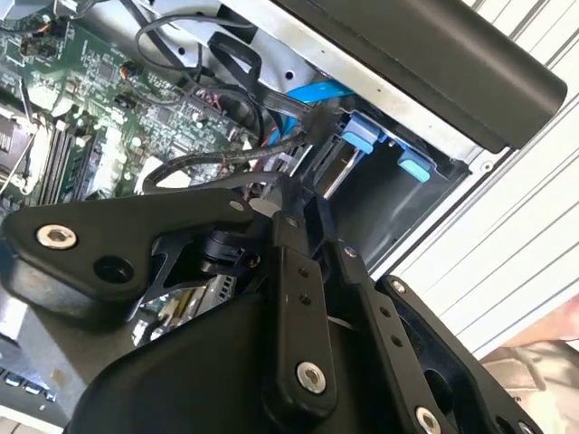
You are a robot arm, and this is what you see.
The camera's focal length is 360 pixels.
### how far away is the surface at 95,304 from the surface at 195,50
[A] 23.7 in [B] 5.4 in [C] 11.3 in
[C]

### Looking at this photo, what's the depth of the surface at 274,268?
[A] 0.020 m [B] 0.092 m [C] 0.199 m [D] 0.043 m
[B]

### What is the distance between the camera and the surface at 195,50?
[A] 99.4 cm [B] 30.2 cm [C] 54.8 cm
[B]

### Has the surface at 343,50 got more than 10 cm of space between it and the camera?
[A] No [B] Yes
[B]

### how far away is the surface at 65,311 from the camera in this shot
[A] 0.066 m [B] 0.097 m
[A]

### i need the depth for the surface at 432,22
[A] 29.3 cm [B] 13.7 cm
[B]

